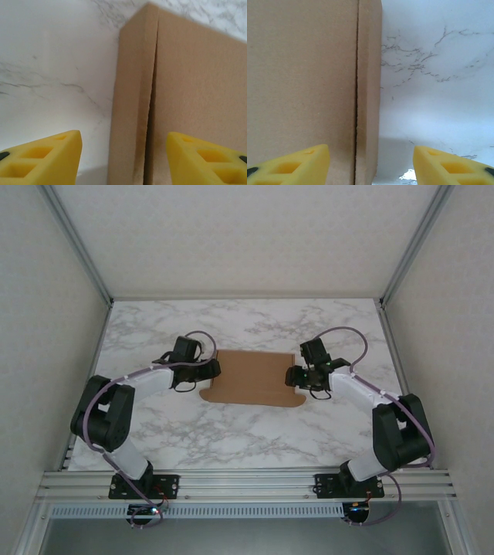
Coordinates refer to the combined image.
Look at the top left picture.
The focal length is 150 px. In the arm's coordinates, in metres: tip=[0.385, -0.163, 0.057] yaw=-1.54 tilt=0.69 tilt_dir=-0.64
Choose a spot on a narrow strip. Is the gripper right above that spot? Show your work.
Narrow strip: at (131, 107)
Where the gripper would land: (101, 125)
Offset right in the image ~ 0.010 m
Offset up in the image ~ 0.019 m
Image right, in the arm's axes = (cos(yaw), sin(yaw)) = (cos(-1.54), sin(-1.54)) = (0.031, -1.000)
Image up, in the arm's axes = (-sin(yaw), cos(yaw)) = (1.000, 0.031)
Move = offset right * image right + offset up * image up = 0.010 * (0.031, -1.000) + 0.019 * (1.000, 0.031) = (0.019, -0.009) m
Target = tip + move = (0.385, -0.163) + (0.019, -0.009) = (0.404, -0.172) m
Length of the move = sqrt(0.019**2 + (-0.009)**2) = 0.021 m
Lined up (within 0.02 m)? 0.021 >= 0.02, so no
